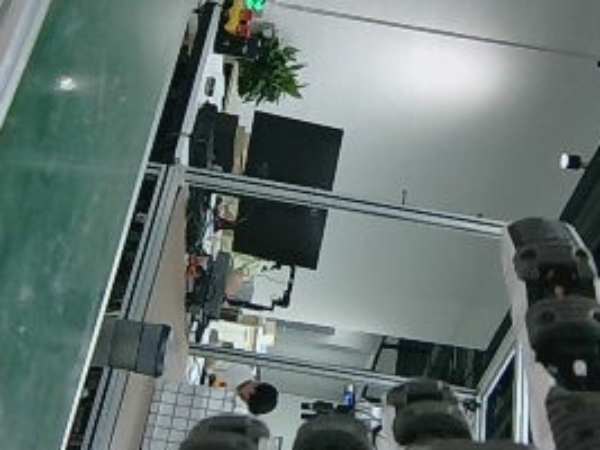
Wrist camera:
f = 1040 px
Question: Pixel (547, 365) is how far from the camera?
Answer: Around 19.3 centimeters.

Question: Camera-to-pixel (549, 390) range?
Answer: Estimated at 18.7 centimeters.

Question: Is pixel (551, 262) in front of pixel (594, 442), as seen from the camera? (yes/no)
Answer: No

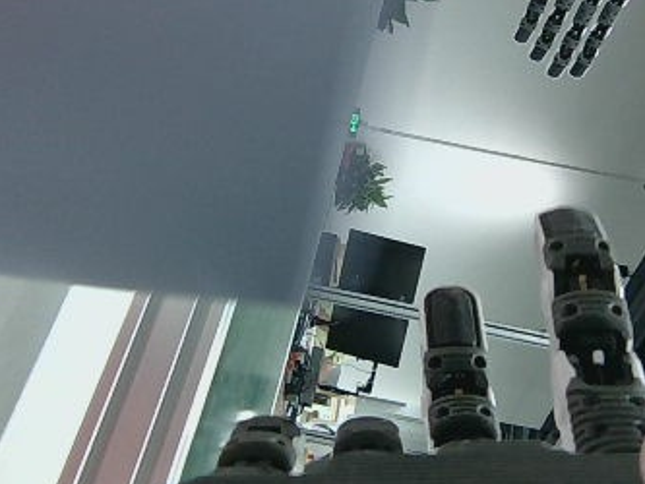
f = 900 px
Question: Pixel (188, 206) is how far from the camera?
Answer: Around 14.9 centimeters.

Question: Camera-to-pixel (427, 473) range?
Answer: Estimated at 9.0 centimeters.

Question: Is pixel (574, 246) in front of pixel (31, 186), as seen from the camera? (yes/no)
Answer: No

